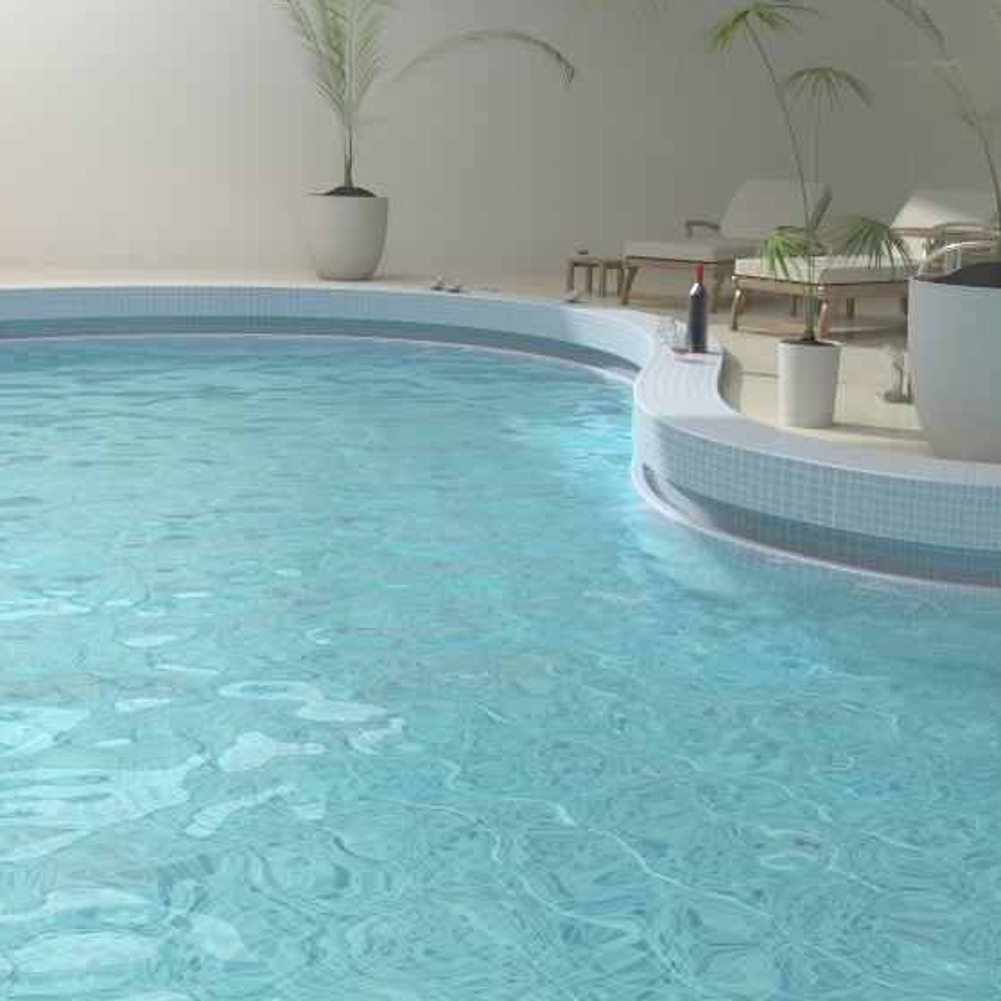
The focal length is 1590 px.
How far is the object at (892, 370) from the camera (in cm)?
707.8
